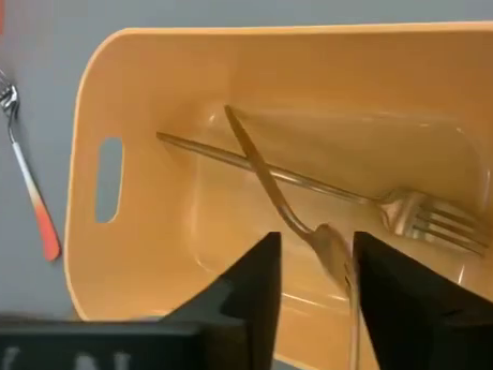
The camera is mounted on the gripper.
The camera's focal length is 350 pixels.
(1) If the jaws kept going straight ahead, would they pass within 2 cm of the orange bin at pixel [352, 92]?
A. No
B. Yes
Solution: A
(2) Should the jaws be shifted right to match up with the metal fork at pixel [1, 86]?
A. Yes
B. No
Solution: B
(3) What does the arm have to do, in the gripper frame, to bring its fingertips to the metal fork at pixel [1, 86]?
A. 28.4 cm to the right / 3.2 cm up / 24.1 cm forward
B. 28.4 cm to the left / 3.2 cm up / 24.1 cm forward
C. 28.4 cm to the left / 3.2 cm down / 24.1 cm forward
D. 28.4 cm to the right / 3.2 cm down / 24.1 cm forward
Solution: B
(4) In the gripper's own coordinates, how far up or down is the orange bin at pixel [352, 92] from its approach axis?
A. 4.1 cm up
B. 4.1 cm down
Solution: A
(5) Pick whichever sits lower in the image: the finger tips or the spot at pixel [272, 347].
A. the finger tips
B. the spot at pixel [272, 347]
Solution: B
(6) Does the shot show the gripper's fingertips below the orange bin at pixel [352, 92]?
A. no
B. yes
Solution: B
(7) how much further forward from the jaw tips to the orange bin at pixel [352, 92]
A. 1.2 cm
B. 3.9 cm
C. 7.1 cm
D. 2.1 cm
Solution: C
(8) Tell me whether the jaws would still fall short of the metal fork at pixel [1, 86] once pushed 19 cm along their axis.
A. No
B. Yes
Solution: B
